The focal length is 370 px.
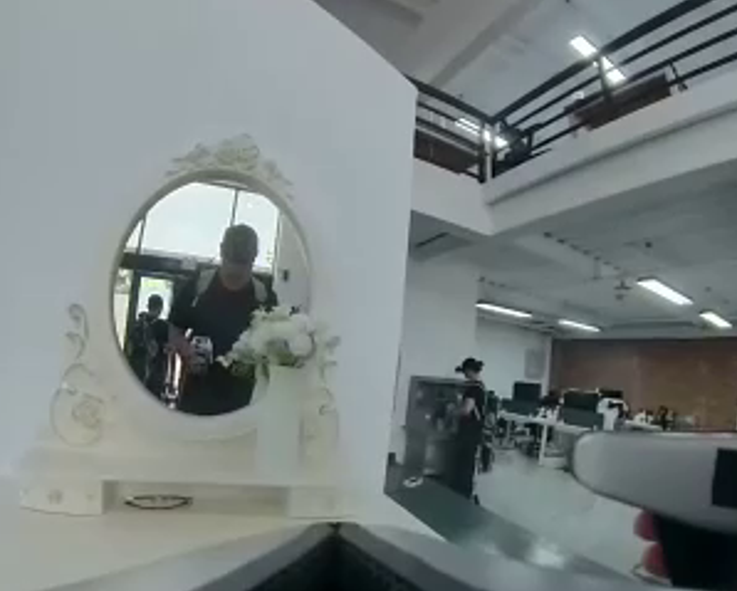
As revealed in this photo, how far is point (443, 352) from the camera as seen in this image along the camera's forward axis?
4443 mm

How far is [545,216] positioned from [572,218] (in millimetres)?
211

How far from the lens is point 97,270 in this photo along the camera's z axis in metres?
0.668

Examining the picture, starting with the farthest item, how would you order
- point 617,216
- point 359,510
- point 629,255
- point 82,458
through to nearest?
point 629,255 > point 617,216 > point 359,510 > point 82,458

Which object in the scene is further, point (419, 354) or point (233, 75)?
point (419, 354)

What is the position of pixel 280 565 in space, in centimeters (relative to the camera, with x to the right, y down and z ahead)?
(-2.0, 6.4, 7.3)

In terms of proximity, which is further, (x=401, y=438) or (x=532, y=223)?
(x=401, y=438)

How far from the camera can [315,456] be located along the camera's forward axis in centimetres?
82.1

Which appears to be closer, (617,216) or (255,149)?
(255,149)

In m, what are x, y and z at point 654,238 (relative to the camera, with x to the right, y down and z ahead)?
(2.617, -0.581, 3.057)

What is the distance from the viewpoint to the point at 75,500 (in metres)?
0.497

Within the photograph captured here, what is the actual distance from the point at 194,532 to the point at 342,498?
315 millimetres

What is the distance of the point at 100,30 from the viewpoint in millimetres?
718

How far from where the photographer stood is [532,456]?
17.555 ft

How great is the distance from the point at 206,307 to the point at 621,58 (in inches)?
136.08

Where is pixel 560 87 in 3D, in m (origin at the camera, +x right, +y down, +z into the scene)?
(1.799, -1.970, 3.188)

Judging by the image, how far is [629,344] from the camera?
567.3cm

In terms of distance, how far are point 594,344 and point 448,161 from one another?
14.513ft

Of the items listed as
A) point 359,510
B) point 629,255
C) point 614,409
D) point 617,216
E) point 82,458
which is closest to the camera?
point 82,458

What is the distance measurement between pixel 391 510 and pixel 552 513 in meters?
3.599

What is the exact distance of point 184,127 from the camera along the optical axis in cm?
78.3

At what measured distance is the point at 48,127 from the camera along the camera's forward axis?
648 millimetres

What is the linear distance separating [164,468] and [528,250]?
3.540 metres
